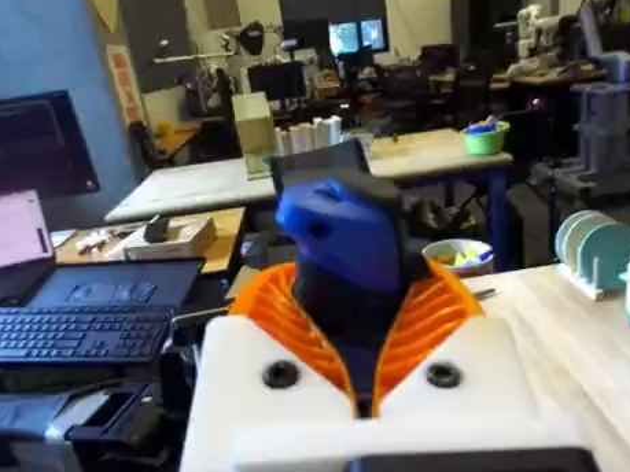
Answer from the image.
- Looking at this photo, what's the depth of point [14, 273]?
- 1.52 metres
- Calculate the distance from point [535, 232] to point [627, 180].
- 0.90 metres
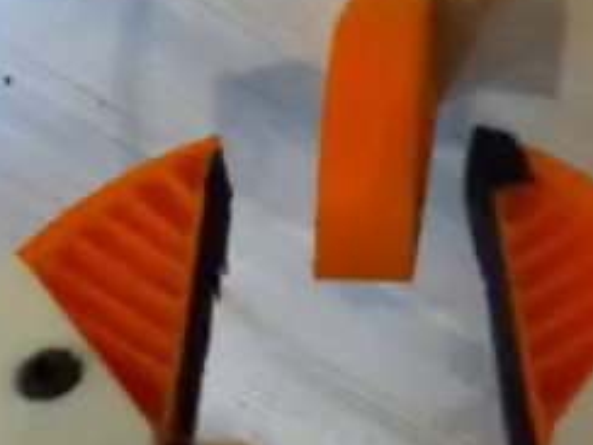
- Looking at this photo, what's the depth of point [411, 117]?
- 0.20 metres
- Calculate the distance from point [222, 98] to point [411, 117].
- 0.08 metres
